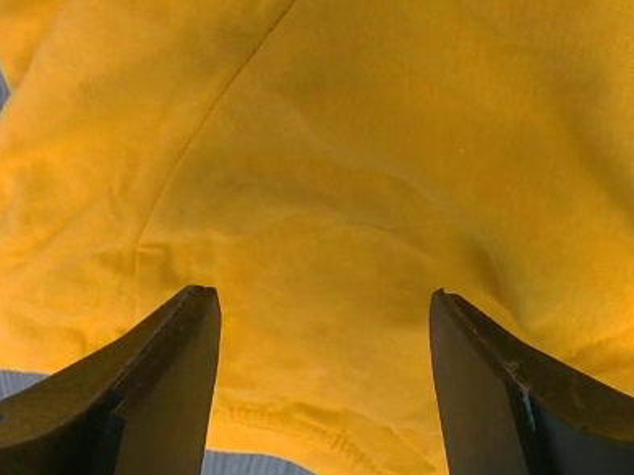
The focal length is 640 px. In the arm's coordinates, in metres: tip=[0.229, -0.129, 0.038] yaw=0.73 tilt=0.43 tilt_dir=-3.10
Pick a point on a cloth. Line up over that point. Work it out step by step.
Cloth: at (333, 75)
Where the gripper would land: (344, 263)
Offset right in the image ≈ 0.000 m
Offset up in the image ≈ 0.052 m
Image right, in the arm's axes = (cos(yaw), sin(yaw)) = (cos(0.73), sin(0.73)) = (0.745, 0.667)
Image up, in the arm's axes = (-sin(yaw), cos(yaw)) = (-0.667, 0.745)
Move = offset right × image right + offset up × image up = 0.000 × (0.745, 0.667) + 0.052 × (-0.667, 0.745) = (-0.035, 0.039) m
Goal = tip + move = (0.229, -0.129) + (-0.035, 0.039) = (0.194, -0.090) m
Distance to move = √((-0.035)² + 0.039²) = 0.052 m
Lined up to begin with (within 0.02 m)? 0.052 ≥ 0.02, so no
